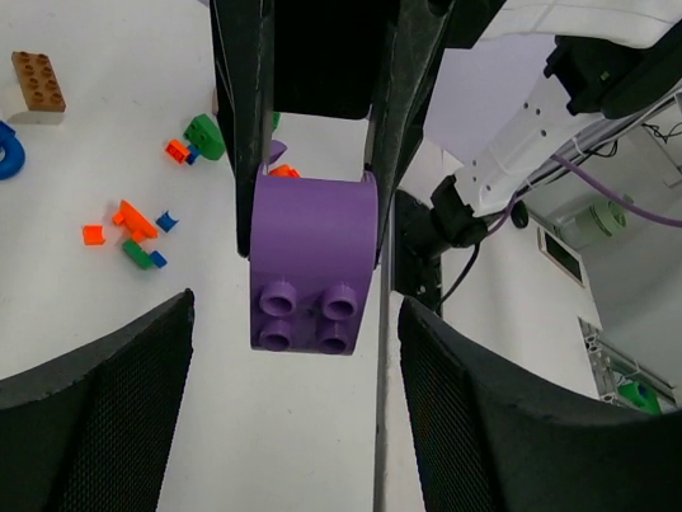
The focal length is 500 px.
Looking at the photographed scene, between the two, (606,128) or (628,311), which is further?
(628,311)

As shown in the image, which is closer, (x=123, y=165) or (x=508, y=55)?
(x=123, y=165)

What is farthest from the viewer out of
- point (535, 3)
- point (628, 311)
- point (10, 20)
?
point (628, 311)

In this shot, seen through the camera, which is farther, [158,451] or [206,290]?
[206,290]

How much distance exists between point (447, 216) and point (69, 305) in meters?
0.460

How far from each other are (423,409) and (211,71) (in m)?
0.641

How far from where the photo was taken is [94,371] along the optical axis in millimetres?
86

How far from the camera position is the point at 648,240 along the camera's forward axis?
117.3 centimetres

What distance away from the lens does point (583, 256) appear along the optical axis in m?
1.248

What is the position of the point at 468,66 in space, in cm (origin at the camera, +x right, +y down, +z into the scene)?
(21.0, -31.4, 82.8)

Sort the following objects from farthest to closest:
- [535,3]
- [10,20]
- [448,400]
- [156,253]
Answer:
[10,20] > [156,253] > [535,3] > [448,400]

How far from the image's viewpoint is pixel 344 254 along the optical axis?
12.4 cm

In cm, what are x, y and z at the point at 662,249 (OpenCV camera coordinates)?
(72.8, -1.5, 116.0)

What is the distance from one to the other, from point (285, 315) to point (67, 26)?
0.569 metres

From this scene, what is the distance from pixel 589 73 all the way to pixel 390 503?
0.445 m

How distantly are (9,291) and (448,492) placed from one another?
1.291 feet

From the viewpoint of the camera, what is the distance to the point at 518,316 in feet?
2.865

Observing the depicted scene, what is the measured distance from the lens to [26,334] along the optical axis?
1.202 feet

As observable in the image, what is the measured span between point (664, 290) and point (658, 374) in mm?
190

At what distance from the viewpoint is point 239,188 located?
0.142 m

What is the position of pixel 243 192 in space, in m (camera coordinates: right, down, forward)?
(-0.028, -0.018, 0.142)

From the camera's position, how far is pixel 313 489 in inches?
18.21

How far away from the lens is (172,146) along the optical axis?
533mm
